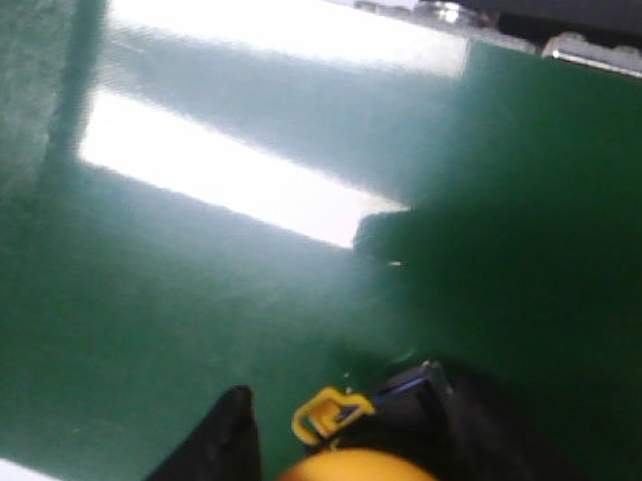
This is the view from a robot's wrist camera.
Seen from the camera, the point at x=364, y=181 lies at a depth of 7 inches.
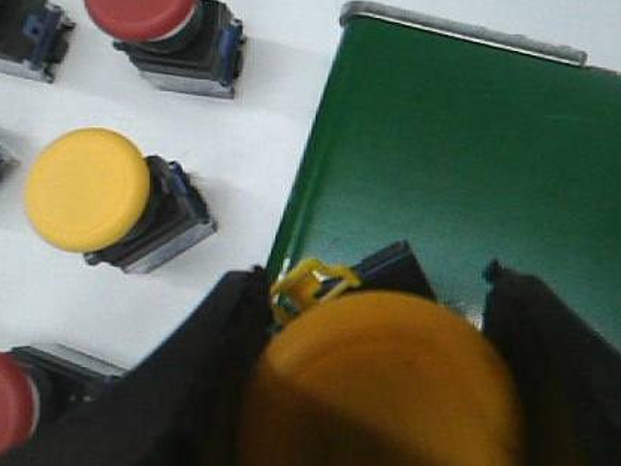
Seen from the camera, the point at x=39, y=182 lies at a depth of 9 inches.
